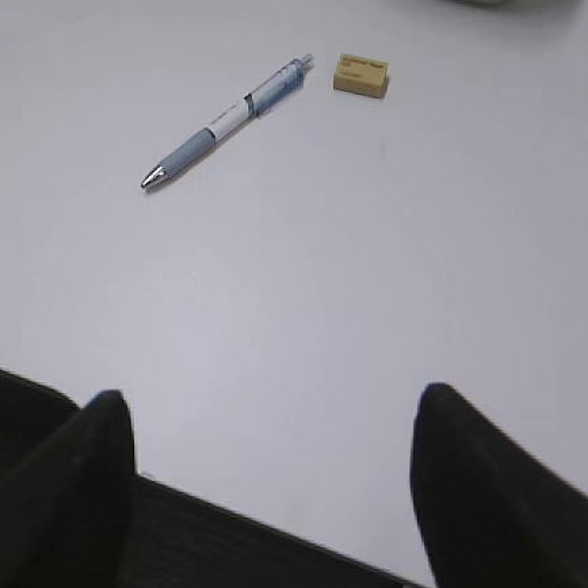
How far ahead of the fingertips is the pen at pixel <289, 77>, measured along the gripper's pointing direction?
About 34.6 cm.
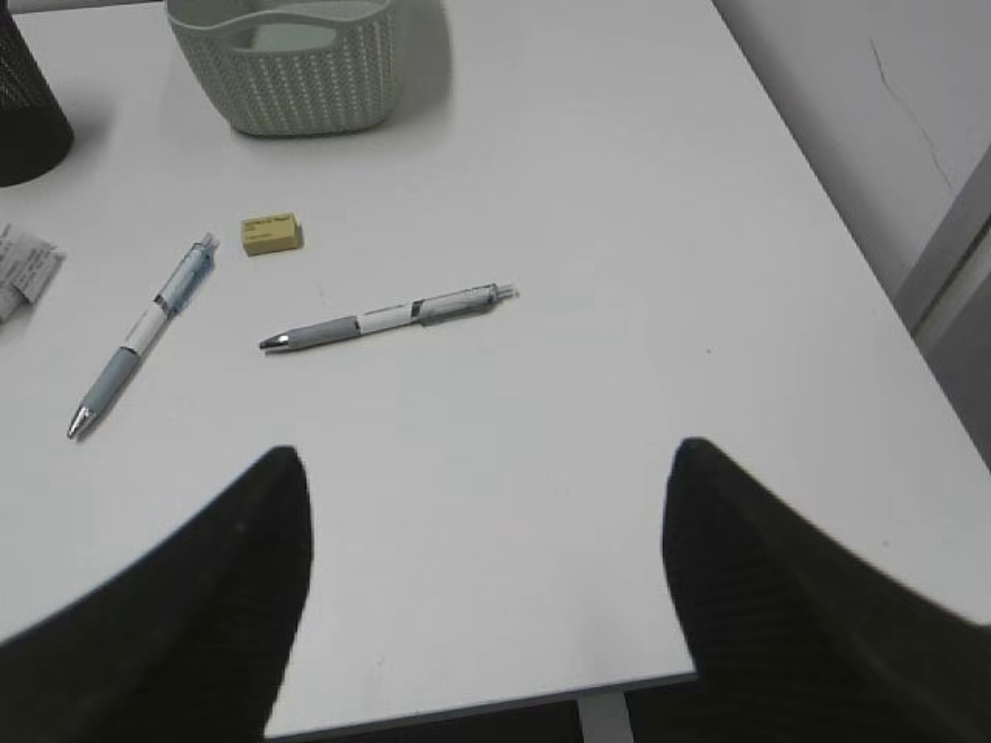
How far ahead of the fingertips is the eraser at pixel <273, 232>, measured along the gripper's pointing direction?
About 35.2 cm.
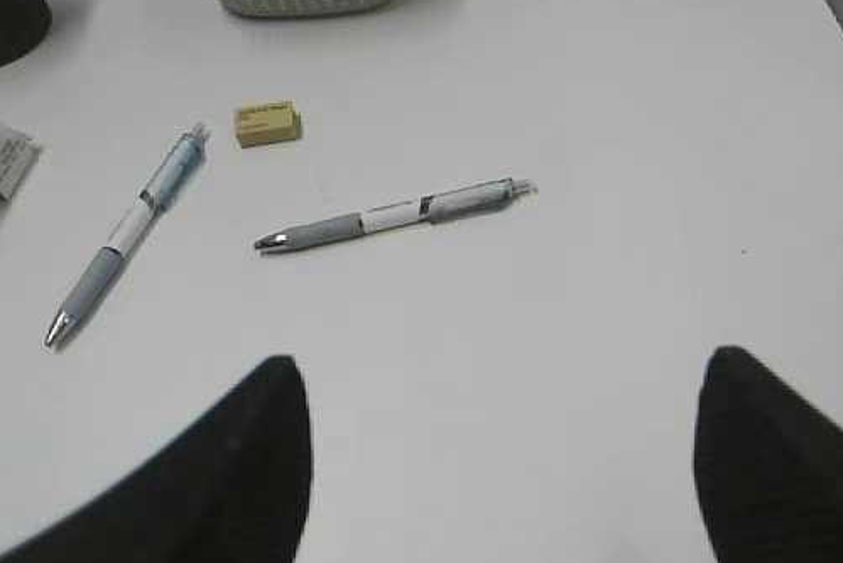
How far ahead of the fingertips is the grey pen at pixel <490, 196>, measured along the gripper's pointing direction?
About 30.3 cm.
